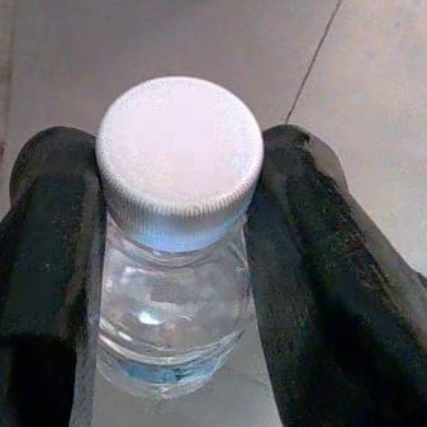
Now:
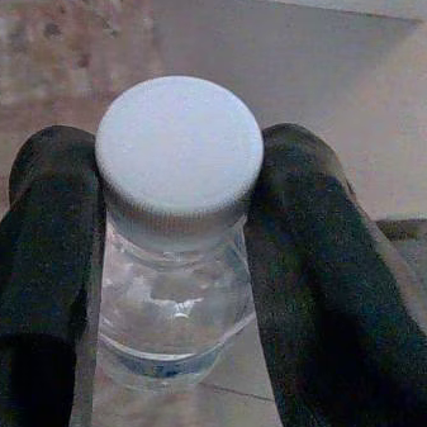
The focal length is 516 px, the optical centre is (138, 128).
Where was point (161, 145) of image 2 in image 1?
moved
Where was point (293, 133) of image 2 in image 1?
on the gripper
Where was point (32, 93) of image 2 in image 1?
out of view
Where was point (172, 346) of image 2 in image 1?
moved
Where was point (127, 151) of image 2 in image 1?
moved
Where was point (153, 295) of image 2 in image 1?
moved
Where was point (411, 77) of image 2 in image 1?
[233, 16]
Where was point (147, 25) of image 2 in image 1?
out of view
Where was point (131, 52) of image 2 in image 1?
out of view
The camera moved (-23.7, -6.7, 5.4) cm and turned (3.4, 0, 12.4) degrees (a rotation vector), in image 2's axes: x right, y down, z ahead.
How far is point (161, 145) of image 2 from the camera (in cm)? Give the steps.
Same point in image 1: it moved, so can't triangulate
Estimated depth ≈ 8.4 cm
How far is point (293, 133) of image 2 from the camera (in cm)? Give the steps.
Same point in image 1: it moves with the camera, so can't triangulate
Estimated depth ≈ 9.0 cm
